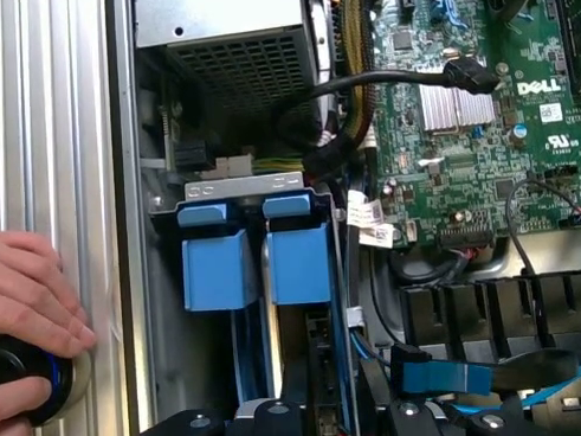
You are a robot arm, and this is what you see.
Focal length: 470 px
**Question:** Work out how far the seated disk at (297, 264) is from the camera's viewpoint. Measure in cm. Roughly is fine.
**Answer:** 17 cm

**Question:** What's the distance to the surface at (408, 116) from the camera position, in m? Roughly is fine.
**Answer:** 0.30 m

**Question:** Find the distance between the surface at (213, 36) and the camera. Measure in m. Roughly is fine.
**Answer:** 0.17 m

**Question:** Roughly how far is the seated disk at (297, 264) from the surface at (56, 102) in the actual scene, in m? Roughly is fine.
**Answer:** 0.29 m

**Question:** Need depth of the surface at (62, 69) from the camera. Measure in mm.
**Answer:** 362 mm

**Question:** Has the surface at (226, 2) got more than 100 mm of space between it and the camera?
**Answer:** yes

